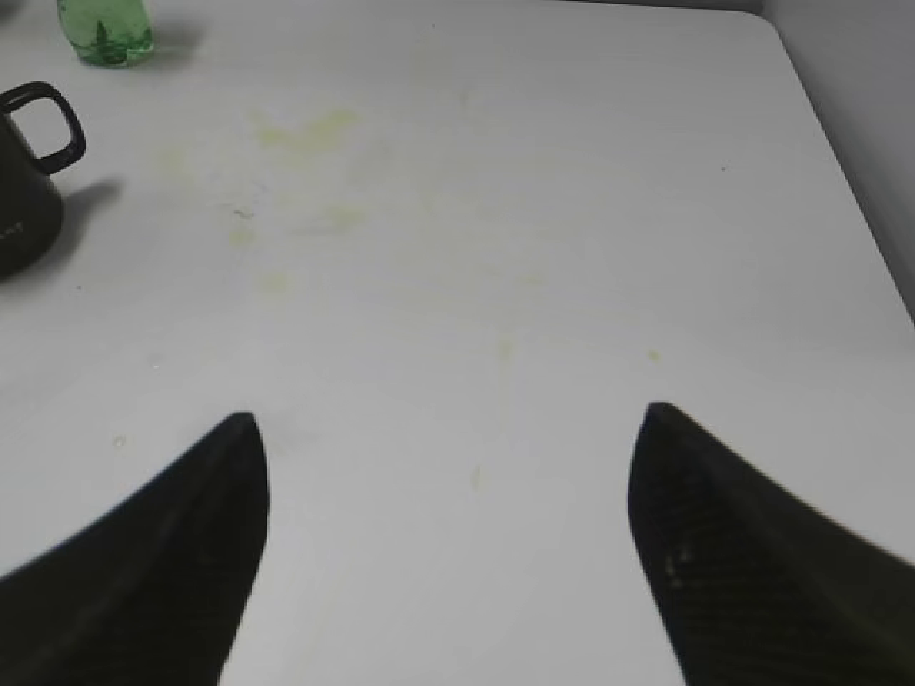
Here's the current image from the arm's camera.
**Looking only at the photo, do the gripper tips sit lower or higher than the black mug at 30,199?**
lower

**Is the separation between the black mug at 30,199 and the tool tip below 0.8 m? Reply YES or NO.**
YES

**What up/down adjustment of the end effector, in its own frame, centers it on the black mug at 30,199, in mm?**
down by 29 mm

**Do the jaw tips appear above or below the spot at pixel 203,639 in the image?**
above

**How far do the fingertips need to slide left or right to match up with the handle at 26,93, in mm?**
left by 228 mm

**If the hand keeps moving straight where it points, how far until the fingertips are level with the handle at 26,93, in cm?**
around 30.9 cm

